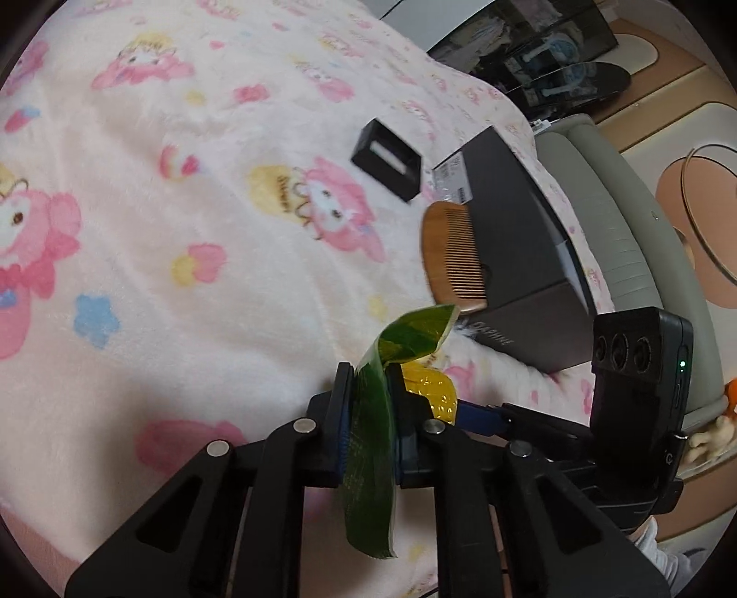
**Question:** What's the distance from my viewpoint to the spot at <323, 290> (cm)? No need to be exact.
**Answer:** 15 cm

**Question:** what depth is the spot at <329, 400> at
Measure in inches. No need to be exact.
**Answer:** 4 in

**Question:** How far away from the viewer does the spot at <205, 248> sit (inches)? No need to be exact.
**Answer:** 5 in

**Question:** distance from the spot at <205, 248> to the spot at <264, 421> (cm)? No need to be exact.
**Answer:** 8 cm

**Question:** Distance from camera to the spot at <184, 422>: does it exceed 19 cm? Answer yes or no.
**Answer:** No

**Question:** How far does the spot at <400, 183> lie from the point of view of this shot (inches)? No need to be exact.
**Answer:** 9 in

